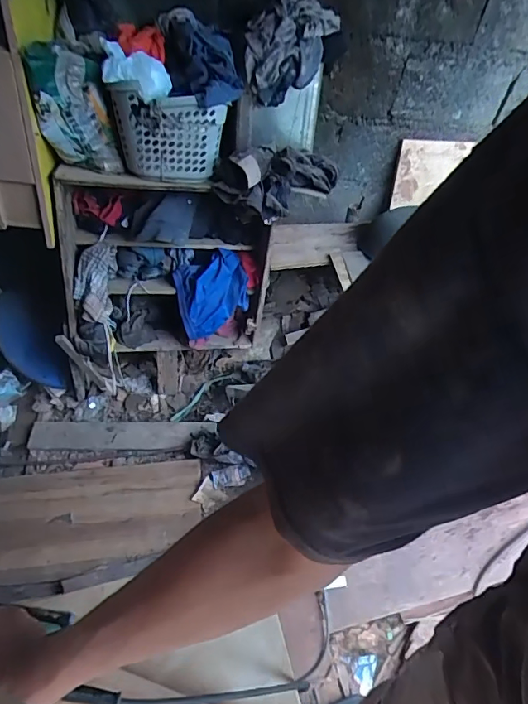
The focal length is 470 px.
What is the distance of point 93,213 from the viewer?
1.419m

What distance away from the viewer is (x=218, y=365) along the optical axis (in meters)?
1.749

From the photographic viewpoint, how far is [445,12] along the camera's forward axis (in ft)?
4.482

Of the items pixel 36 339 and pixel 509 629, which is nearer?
pixel 509 629

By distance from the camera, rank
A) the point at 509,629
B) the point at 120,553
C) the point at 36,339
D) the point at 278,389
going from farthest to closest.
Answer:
the point at 36,339 → the point at 120,553 → the point at 509,629 → the point at 278,389

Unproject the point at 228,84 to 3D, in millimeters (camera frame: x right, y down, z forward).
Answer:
(-91, -678, 1196)

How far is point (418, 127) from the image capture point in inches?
64.14

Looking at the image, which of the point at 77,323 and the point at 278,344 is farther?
the point at 278,344

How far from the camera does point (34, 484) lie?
1516 millimetres

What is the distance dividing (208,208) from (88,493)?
96.5 centimetres

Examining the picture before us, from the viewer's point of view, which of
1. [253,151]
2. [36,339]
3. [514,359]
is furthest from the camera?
[36,339]

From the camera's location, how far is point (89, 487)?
150.1 cm

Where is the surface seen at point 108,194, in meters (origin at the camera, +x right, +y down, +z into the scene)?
(-0.442, -0.447, 1.338)

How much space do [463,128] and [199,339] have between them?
1185mm

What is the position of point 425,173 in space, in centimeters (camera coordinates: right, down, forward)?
(59.3, -65.3, 172.9)

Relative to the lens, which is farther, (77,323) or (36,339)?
(36,339)

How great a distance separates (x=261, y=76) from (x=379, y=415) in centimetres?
124.2

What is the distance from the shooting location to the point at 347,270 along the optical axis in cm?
148.1

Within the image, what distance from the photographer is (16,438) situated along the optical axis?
164.7cm

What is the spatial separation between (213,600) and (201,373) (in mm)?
1473

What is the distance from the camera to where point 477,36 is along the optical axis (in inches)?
56.07

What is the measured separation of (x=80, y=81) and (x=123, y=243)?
0.468 m

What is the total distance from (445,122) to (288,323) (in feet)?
2.874
